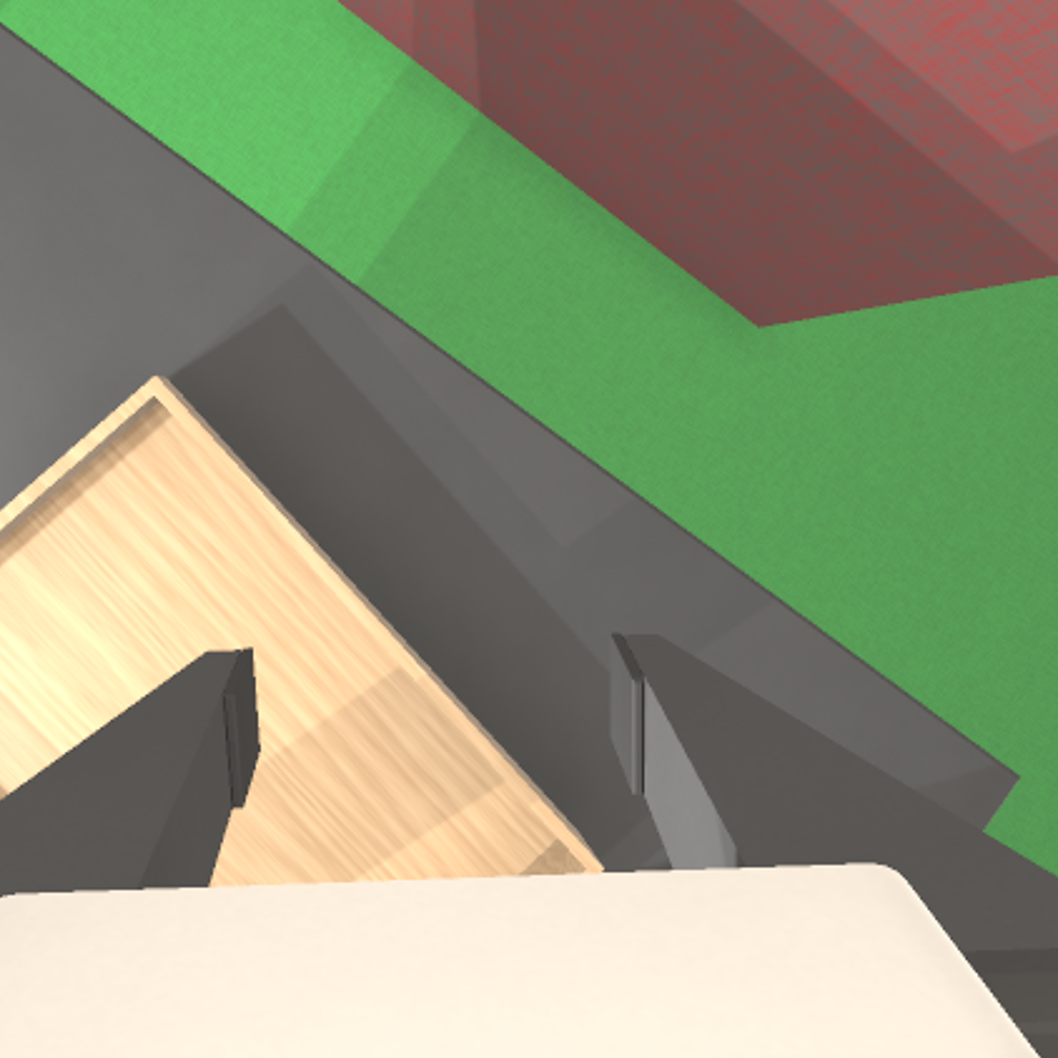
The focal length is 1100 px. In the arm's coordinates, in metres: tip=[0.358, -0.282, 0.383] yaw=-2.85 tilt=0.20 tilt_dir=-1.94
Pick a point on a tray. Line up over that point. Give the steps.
Tray: pixel (121, 625)
Where the gripper would land: (334, 505)
Error right in the image ≈ -0.086 m
Error up in the image ≈ -0.042 m
Image right, in the arm's axes = (cos(yaw), sin(yaw)) = (cos(-2.85), sin(-2.85)) = (-0.958, -0.287)
Image up, in the arm's axes = (-sin(yaw), cos(yaw)) = (0.287, -0.958)
Move = error right × image right + error up × image up = -0.086 × (-0.958, -0.287) + (-0.042) × (0.287, -0.958) = (0.070, 0.065) m
Target = tip + move = (0.358, -0.282) + (0.070, 0.065) = (0.428, -0.217) m
Length of the move = √(0.070² + 0.065²) = 0.096 m
Lined up to begin with (within 0.02 m)? 0.096 ≥ 0.02, so no
